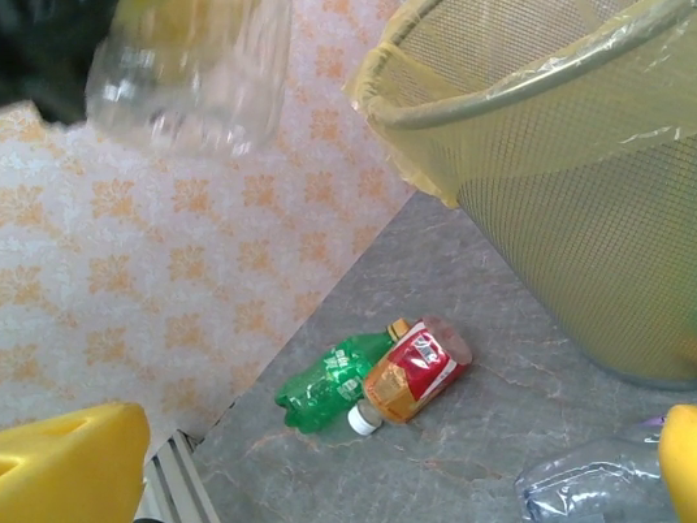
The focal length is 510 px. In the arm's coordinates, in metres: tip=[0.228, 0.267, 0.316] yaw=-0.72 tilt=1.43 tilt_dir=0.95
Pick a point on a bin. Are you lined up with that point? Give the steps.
Bin: pixel (600, 91)
Spot straight below the gripper: below the picture
Gap right in the picture ≈ 0.071 m
Gap up in the picture ≈ 0.139 m
Picture right, in the arm's axes = (cos(yaw), sin(yaw)) = (cos(-0.72), sin(-0.72)) = (0.752, -0.659)
Picture up, in the arm's axes = (-sin(yaw), cos(yaw)) = (0.659, 0.752)
Move = gap right × picture right + gap up × picture up = 0.071 × (0.752, -0.659) + 0.139 × (0.659, 0.752) = (0.145, 0.058) m
New position = tip + move = (0.228, 0.267) + (0.145, 0.058) = (0.373, 0.325) m
Length of the move = √(0.145² + 0.058²) = 0.156 m
Lined up (within 0.02 m)? 0.156 ≥ 0.02, so no
